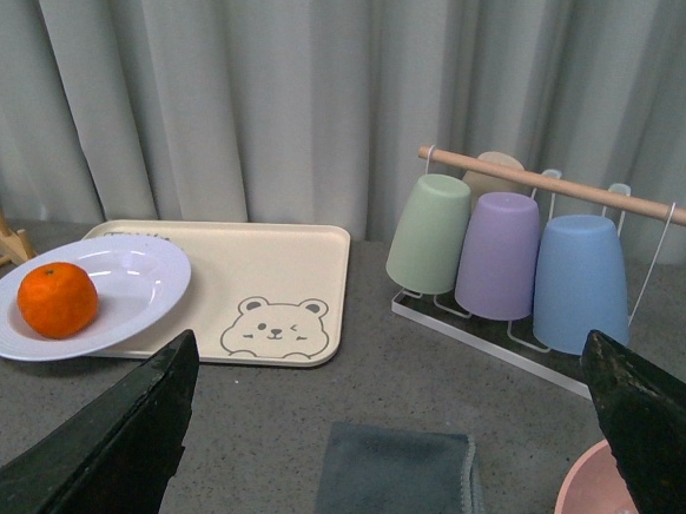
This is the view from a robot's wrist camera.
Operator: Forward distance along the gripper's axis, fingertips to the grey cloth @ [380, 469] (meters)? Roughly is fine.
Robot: 0.15
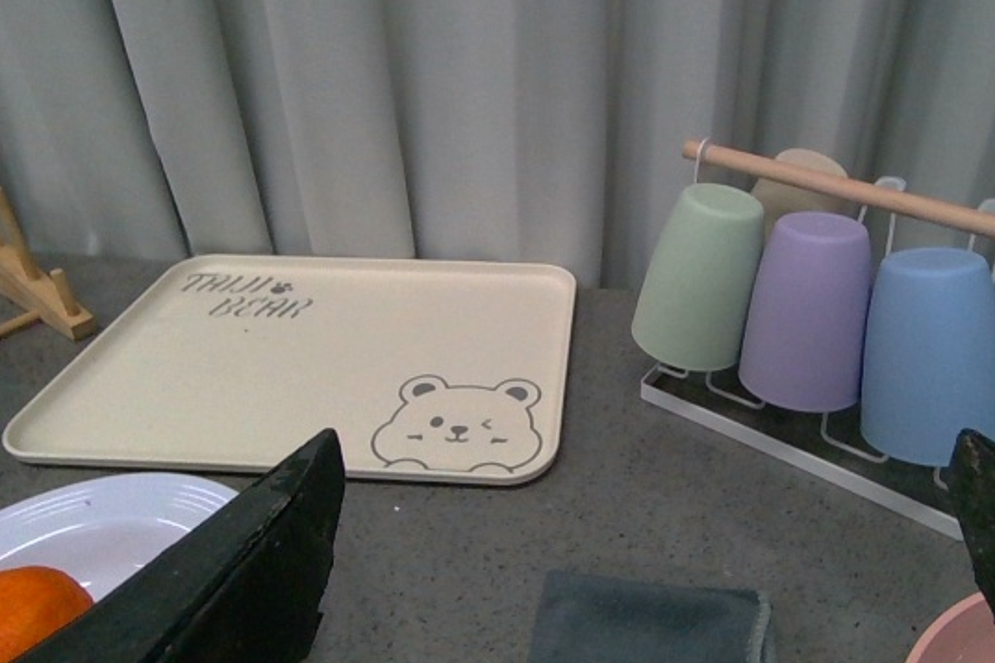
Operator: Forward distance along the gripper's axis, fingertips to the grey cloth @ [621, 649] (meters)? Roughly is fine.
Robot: 0.15
